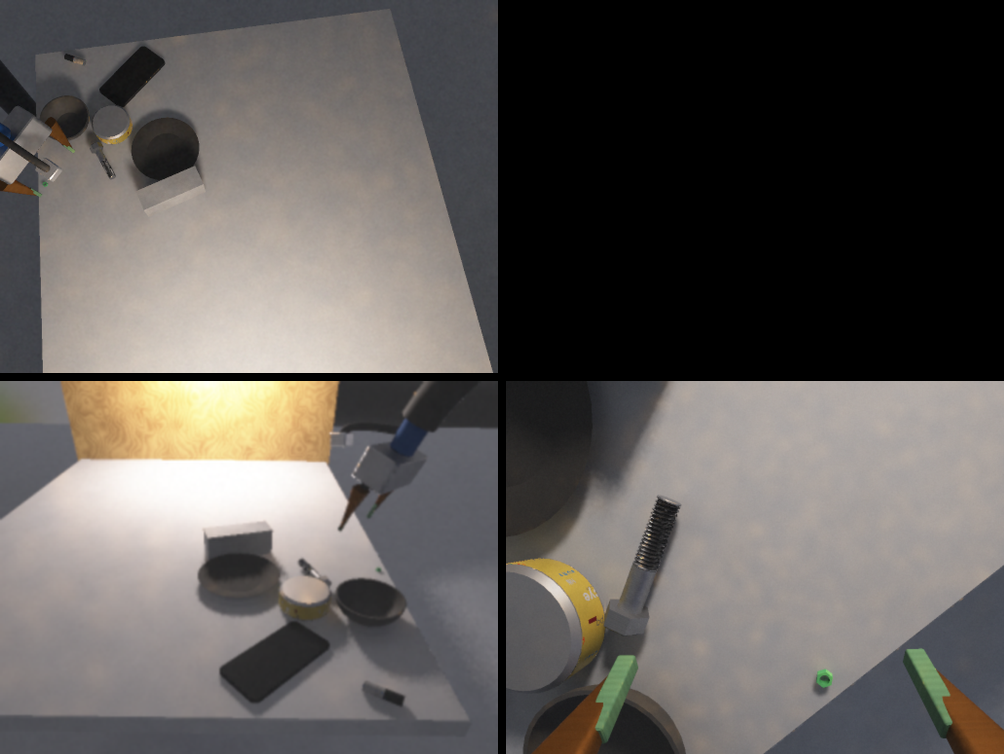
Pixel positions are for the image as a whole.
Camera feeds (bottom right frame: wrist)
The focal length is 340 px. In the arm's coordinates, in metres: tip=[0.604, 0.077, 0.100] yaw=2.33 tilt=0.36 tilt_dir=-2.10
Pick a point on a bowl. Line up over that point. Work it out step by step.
Bowl: at (626, 728)
Going straight down, the gripper lands at: (782, 599)
Error right in the image: about -0.114 m
Error up in the image: about -0.095 m
Image right, in the arm's axes = (cos(yaw), sin(yaw)) = (cos(2.33), sin(2.33)) = (-0.688, 0.725)
Image up, in the arm's axes = (-sin(yaw), cos(yaw)) = (-0.725, -0.688)
Move = error right * image right + error up * image up = -0.114 * (-0.688, 0.725) + (-0.095) * (-0.725, -0.688) = (0.147, -0.017) m
Goal = tip + move = (0.604, 0.077) + (0.147, -0.017) = (0.751, 0.060) m
Length of the move = sqrt(0.147^2 + (-0.017)^2) = 0.148 m
Lined up before the move (within 0.02 m)? 0.148 >= 0.02, so no
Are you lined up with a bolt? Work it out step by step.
Bolt: at (642, 572)
Going straight down, the gripper lands at: (782, 599)
Error right in the image: about -0.084 m
Error up in the image: about 0.022 m
Image right, in the arm's axes = (cos(yaw), sin(yaw)) = (cos(2.33), sin(2.33)) = (-0.688, 0.725)
Image up, in the arm's axes = (-sin(yaw), cos(yaw)) = (-0.725, -0.688)
Move = error right * image right + error up * image up = -0.084 * (-0.688, 0.725) + 0.022 * (-0.725, -0.688) = (0.042, -0.076) m
Goal = tip + move = (0.604, 0.077) + (0.042, -0.076) = (0.646, 0.001) m
Length of the move = sqrt(0.042^2 + (-0.076)^2) = 0.087 m
Lined up (within 0.02 m)? 0.087 >= 0.02, so no
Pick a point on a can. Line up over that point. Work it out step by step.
Can: at (549, 624)
Going straight down, the gripper lands at: (782, 599)
Error right in the image: about -0.138 m
Error up in the image: about -0.006 m
Image right, in the arm's axes = (cos(yaw), sin(yaw)) = (cos(2.33), sin(2.33)) = (-0.688, 0.725)
Image up, in the arm's axes = (-sin(yaw), cos(yaw)) = (-0.725, -0.688)
Move = error right * image right + error up * image up = -0.138 * (-0.688, 0.725) + (-0.006) * (-0.725, -0.688) = (0.099, -0.096) m
Goal = tip + move = (0.604, 0.077) + (0.099, -0.096) = (0.703, -0.019) m
Length of the move = sqrt(0.099^2 + (-0.096)^2) = 0.138 m
Lined up before the move (within 0.02 m)? 0.138 >= 0.02, so no
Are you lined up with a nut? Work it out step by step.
Nut: at (822, 682)
Going straight down, the gripper lands at: (782, 599)
Error right in the image: about 0.026 m
Error up in the image: about -0.055 m
Image right, in the arm's axes = (cos(yaw), sin(yaw)) = (cos(2.33), sin(2.33)) = (-0.688, 0.725)
Image up, in the arm's axes = (-sin(yaw), cos(yaw)) = (-0.725, -0.688)
Move = error right * image right + error up * image up = 0.026 * (-0.688, 0.725) + (-0.055) * (-0.725, -0.688) = (0.022, 0.057) m
Goal = tip + move = (0.604, 0.077) + (0.022, 0.057) = (0.626, 0.134) m
Length of the move = sqrt(0.022^2 + 0.057^2) = 0.061 m
Lined up (within 0.02 m)? 0.061 >= 0.02, so no
